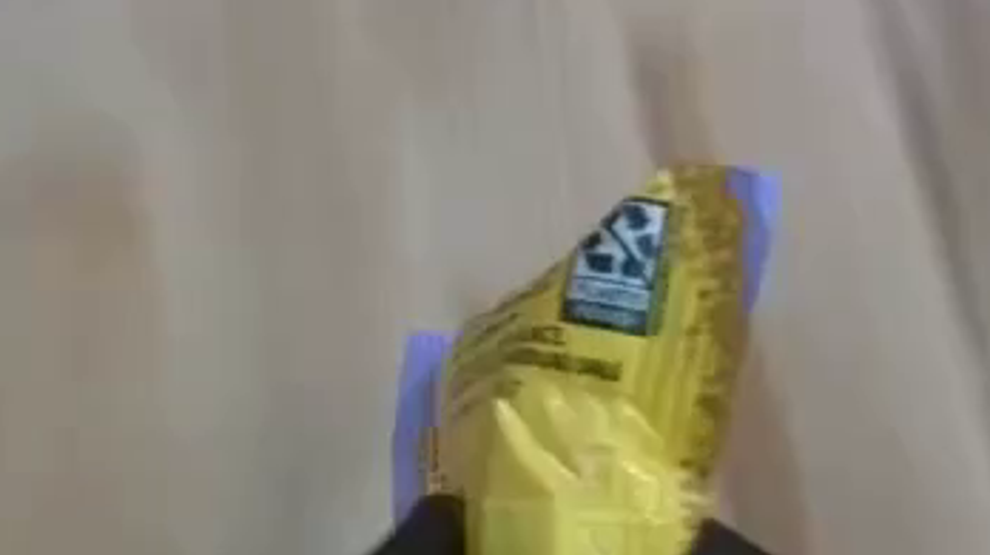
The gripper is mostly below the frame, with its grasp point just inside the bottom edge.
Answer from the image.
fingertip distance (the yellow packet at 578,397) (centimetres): 2.6
